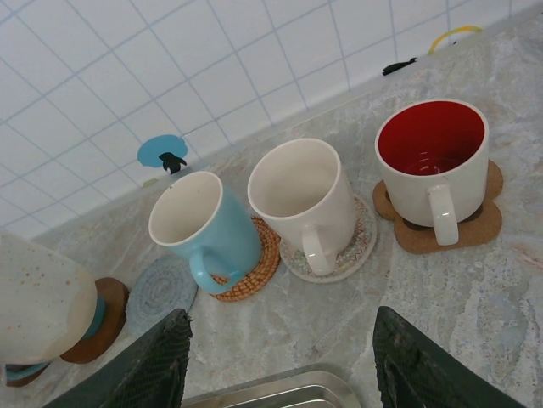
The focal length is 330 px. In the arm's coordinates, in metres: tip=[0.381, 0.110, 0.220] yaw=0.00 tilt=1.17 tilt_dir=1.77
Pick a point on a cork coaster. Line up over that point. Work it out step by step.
Cork coaster: pixel (477, 229)
Going straight down, the gripper lands: below the picture
Error right in the picture ≈ 0.094 m
Error up in the picture ≈ 0.130 m
Picture right, in the arm's axes = (cos(yaw), sin(yaw)) = (cos(0.00), sin(0.00)) = (1.000, 0.000)
Picture up, in the arm's axes = (-sin(yaw), cos(yaw)) = (0.000, 1.000)
Move = error right · picture right + error up · picture up = 0.094 · (1.000, 0.000) + 0.130 · (0.000, 1.000) = (0.094, 0.130) m
Goal = tip + move = (0.381, 0.110) + (0.094, 0.130) = (0.475, 0.240) m
Length of the move = √(0.094² + 0.130²) = 0.160 m
Lined up before moving (within 0.02 m)? 0.160 ≥ 0.02, so no
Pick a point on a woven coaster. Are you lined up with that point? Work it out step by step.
Woven coaster: pixel (269, 263)
Going straight down, the gripper lands: below the picture
Error right in the picture ≈ -0.106 m
Error up in the picture ≈ 0.143 m
Picture right, in the arm's axes = (cos(yaw), sin(yaw)) = (cos(0.00), sin(0.00)) = (1.000, 0.000)
Picture up, in the arm's axes = (-sin(yaw), cos(yaw)) = (0.000, 1.000)
Move = error right · picture right + error up · picture up = -0.106 · (1.000, 0.000) + 0.143 · (0.000, 1.000) = (-0.106, 0.143) m
Goal = tip + move = (0.381, 0.110) + (-0.106, 0.143) = (0.275, 0.253) m
Length of the move = √((-0.106)² + 0.143²) = 0.178 m
Lined up (within 0.02 m)? 0.178 ≥ 0.02, so no
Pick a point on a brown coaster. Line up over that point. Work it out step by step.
Brown coaster: pixel (106, 319)
Going straight down, the gripper lands: below the picture
Error right in the picture ≈ -0.329 m
Error up in the picture ≈ 0.112 m
Picture right, in the arm's axes = (cos(yaw), sin(yaw)) = (cos(0.00), sin(0.00)) = (1.000, 0.000)
Picture up, in the arm's axes = (-sin(yaw), cos(yaw)) = (0.000, 1.000)
Move = error right · picture right + error up · picture up = -0.329 · (1.000, 0.000) + 0.112 · (0.000, 1.000) = (-0.329, 0.112) m
Goal = tip + move = (0.381, 0.110) + (-0.329, 0.112) = (0.052, 0.222) m
Length of the move = √((-0.329)² + 0.112²) = 0.348 m
Lined up before moving (within 0.02 m)? 0.348 ≥ 0.02, so no
